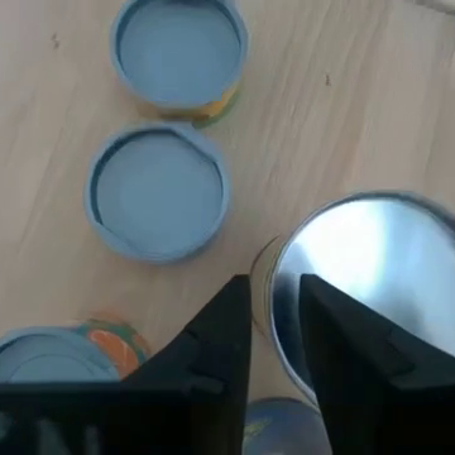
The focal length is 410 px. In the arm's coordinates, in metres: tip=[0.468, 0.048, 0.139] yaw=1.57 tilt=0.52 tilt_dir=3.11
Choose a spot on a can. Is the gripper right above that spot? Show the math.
Can: at (178, 68)
Where the gripper would land: (281, 295)
Error right in the picture ≈ -0.041 m
Error up in the picture ≈ 0.106 m
Picture right, in the arm's axes = (cos(yaw), sin(yaw)) = (cos(1.57), sin(1.57)) = (0.001, 1.000)
Picture up, in the arm's axes = (-sin(yaw), cos(yaw)) = (-1.000, 0.001)
Move = error right × picture right + error up × picture up = -0.041 × (0.001, 1.000) + 0.106 × (-1.000, 0.001) = (-0.106, -0.041) m
Goal = tip + move = (0.468, 0.048) + (-0.106, -0.041) = (0.362, 0.007) m
Length of the move = √((-0.106)² + (-0.041)²) = 0.114 m
Lined up (within 0.02 m)? 0.114 ≥ 0.02, so no
